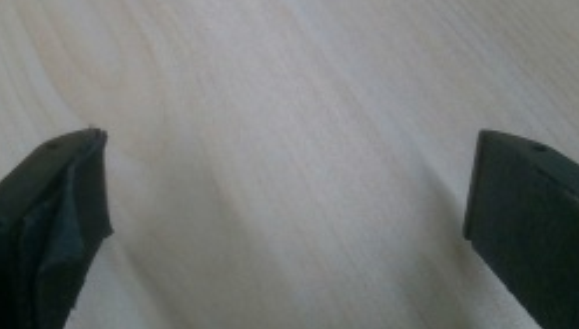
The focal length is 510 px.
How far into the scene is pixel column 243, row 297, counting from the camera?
Roughly 4.3 inches.
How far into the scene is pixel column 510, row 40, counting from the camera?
Roughly 5.1 inches.
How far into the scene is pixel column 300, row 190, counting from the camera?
Roughly 4.6 inches.
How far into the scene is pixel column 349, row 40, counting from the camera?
Roughly 5.0 inches.
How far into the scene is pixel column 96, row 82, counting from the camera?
Roughly 4.8 inches.
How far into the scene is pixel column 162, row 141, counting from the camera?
Roughly 4.6 inches.
